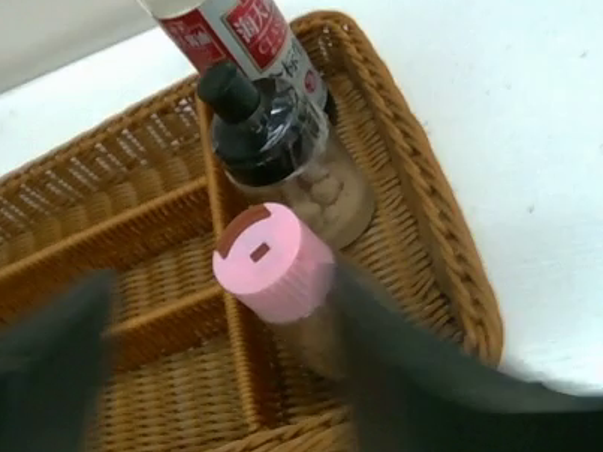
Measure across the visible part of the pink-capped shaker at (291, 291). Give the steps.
Physical span: about 4.4 cm
Opposite edges: (265, 321), (330, 250)
Apparent span = sqrt((330 - 265)^2 + (321 - 250)^2) = 96 px
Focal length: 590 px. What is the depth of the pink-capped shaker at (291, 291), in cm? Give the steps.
Depth = focal length * physical span / apparent span = 590 * 4.4 / 96 = 27.0 cm
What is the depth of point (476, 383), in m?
0.073
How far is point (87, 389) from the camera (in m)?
0.116
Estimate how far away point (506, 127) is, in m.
0.371
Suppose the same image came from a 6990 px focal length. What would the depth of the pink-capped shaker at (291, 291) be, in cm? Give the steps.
Depth = focal length * physical span / apparent span = 6990 * 4.4 / 96 = 320.4 cm
